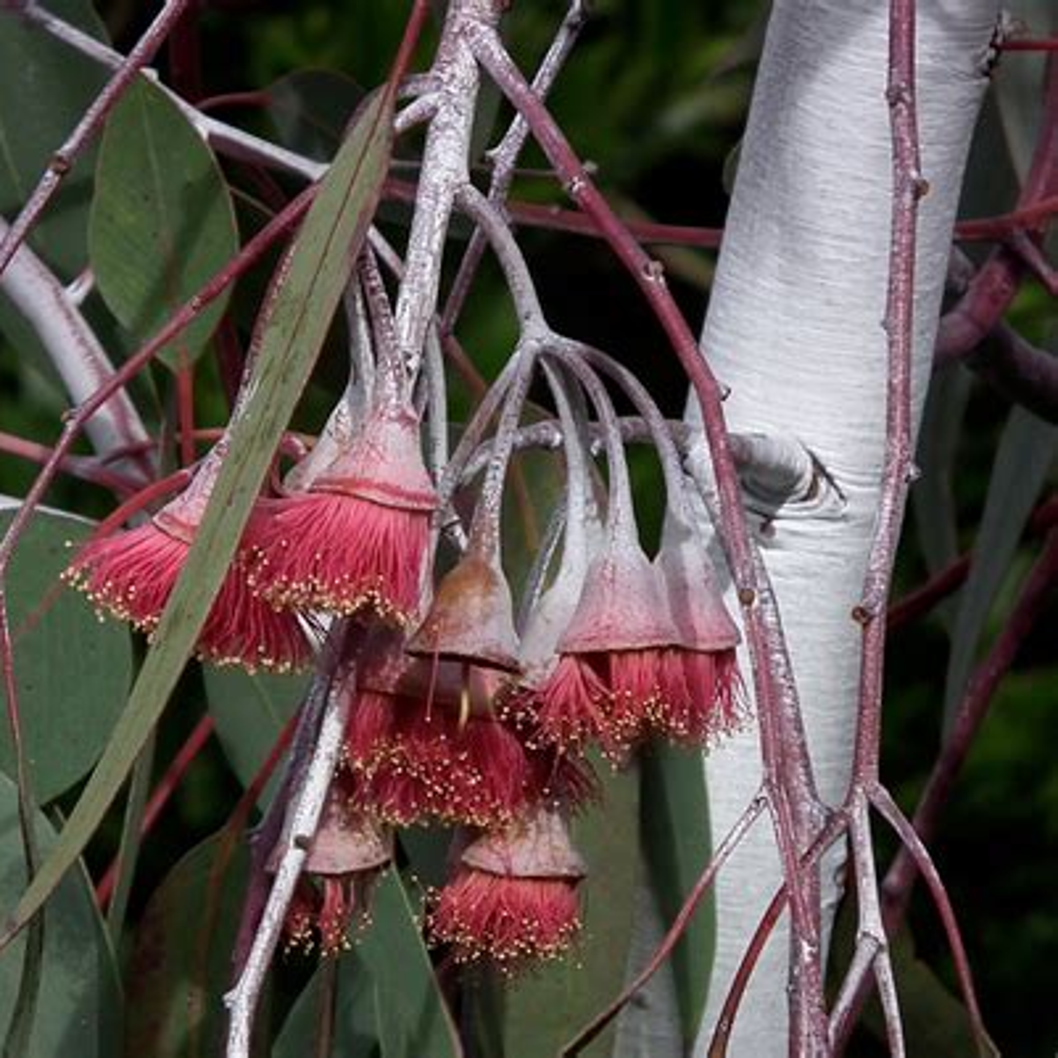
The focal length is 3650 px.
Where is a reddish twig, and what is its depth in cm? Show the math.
Location: (734, 534)
Endpoints: (481, 27), (821, 1032)
Apparent size = √((821 - 481)² + (1032 - 27)²) = 1061 px
True size ≈ 15.0 cm
Depth = focal length × true size / apparent size = 3650 × 15.0 / 1061 = 51.6 cm
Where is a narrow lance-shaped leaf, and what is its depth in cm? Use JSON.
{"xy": [236, 473], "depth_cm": 51.4}
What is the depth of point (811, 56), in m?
0.660
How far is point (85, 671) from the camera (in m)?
0.727
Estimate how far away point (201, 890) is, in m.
0.685
